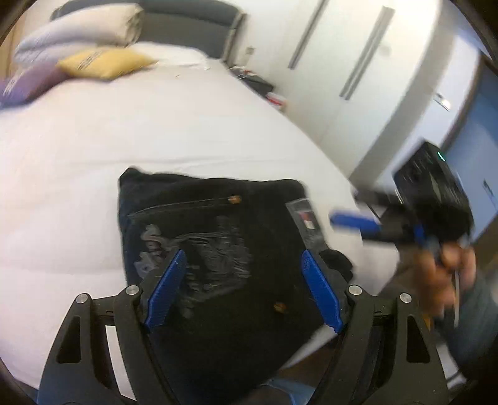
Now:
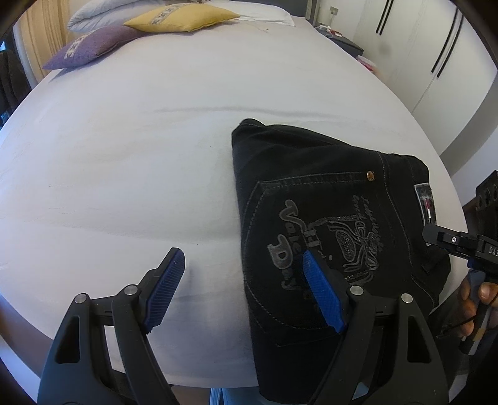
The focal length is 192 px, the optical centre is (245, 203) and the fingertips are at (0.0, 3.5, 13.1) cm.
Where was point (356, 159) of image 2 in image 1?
[221, 188]
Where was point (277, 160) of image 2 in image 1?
[143, 196]
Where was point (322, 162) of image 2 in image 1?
[186, 193]
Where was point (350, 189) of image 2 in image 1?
[214, 212]
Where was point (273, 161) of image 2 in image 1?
[140, 197]
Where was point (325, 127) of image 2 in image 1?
[204, 170]
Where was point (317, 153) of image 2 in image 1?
[180, 186]
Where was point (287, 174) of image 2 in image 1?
[151, 205]
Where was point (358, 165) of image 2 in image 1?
[223, 192]
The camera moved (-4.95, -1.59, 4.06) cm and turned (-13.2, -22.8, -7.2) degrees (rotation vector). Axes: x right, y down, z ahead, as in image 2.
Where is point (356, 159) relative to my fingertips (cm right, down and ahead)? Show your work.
In image 1: (221, 188)
Lens distortion: too large to triangulate
Estimated depth: about 16.6 cm
Right of the camera: about 11.2 cm
Down from the camera: about -4.4 cm
From the fingertips = (right, down, depth) - fingertips = (11.2, -4.4, 16.6) - (0.0, 3.5, 13.1) = (11.2, -7.9, 3.5) cm
Would closing now pinch that exact spot? no
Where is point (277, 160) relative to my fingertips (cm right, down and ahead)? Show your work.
In image 1: (143, 196)
Lens distortion: too large to triangulate
Estimated depth: about 15.9 cm
Right of the camera: about 2.8 cm
Down from the camera: about -3.6 cm
From the fingertips = (right, down, depth) - fingertips = (2.8, -3.6, 15.9) - (0.0, 3.5, 13.1) = (2.8, -7.1, 2.8) cm
Would closing now pinch that exact spot? no
